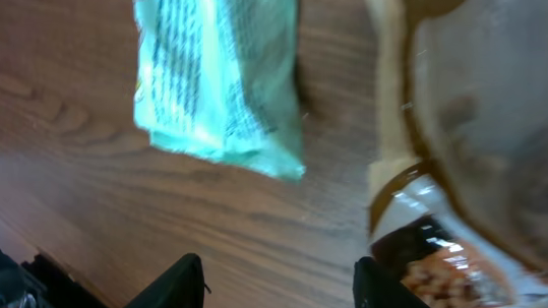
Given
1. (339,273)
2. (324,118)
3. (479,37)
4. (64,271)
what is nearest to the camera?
(479,37)

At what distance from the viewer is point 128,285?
0.28 m

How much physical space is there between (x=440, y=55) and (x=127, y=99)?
17.0 centimetres

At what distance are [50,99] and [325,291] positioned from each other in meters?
0.24

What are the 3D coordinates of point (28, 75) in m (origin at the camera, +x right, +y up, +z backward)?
(-0.186, 0.059, -0.252)

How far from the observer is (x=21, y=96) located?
26.9 cm

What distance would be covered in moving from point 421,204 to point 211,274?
5.97 inches

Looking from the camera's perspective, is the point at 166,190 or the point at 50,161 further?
the point at 50,161

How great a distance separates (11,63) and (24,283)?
0.23 metres

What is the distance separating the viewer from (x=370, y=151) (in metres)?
0.13

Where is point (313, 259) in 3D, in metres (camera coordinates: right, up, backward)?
(0.020, -0.053, -0.165)

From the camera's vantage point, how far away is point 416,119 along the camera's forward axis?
11.7cm

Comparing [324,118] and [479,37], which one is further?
[324,118]

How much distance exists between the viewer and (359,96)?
0.13 metres

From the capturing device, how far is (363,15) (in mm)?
115

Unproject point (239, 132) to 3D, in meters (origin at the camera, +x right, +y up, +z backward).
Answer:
(-0.012, 0.008, -0.120)

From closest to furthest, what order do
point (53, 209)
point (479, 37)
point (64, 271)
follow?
1. point (479, 37)
2. point (53, 209)
3. point (64, 271)

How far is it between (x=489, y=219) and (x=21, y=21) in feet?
0.99

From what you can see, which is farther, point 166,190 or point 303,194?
point 166,190

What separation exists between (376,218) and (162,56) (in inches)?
3.88

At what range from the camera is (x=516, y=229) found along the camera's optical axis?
10.8cm

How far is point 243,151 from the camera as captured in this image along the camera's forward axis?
125 millimetres

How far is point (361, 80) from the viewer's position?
0.405 feet
